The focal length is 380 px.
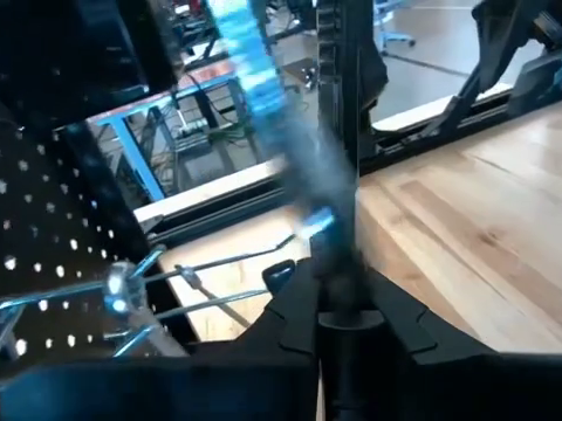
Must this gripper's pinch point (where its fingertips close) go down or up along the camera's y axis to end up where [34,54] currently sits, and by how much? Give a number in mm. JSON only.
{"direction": "up", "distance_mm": 85}

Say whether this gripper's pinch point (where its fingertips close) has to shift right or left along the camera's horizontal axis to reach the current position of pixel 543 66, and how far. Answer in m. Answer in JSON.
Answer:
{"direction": "right", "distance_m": 0.197}

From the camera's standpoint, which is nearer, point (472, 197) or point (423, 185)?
point (472, 197)

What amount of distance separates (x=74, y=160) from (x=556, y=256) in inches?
16.55

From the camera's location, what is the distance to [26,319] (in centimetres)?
18.2

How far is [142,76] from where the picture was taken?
0.172m

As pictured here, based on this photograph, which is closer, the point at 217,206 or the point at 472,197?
the point at 472,197

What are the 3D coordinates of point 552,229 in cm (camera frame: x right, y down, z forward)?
(28.2, 2.0, 37.2)

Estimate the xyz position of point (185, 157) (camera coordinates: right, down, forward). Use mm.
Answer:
(-771, -434, 3155)

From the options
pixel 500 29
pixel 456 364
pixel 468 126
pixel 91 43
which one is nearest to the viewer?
pixel 456 364

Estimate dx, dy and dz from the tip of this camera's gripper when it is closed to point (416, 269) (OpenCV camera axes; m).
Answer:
(0.125, 0.042, 0.280)

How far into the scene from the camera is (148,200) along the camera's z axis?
2089 millimetres

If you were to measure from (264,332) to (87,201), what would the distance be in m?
0.248

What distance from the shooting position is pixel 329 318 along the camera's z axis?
7.5cm

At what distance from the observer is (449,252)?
0.393 meters

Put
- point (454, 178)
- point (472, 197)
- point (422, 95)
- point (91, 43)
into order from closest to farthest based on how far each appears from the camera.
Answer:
1. point (91, 43)
2. point (472, 197)
3. point (454, 178)
4. point (422, 95)

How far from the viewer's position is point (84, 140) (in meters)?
0.273

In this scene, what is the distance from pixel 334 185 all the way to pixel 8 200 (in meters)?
0.186

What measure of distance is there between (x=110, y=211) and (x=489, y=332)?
31.8 cm

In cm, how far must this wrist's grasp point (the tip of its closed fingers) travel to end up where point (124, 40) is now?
13.7

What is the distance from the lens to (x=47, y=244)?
21.4cm

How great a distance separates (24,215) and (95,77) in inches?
3.41

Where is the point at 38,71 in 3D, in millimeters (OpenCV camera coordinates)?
(-103, -59, 167)

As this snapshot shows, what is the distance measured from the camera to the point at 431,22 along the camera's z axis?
4.227 meters

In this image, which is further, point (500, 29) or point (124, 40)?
point (500, 29)

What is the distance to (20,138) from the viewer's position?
0.723 feet

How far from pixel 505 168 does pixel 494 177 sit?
2.4 cm
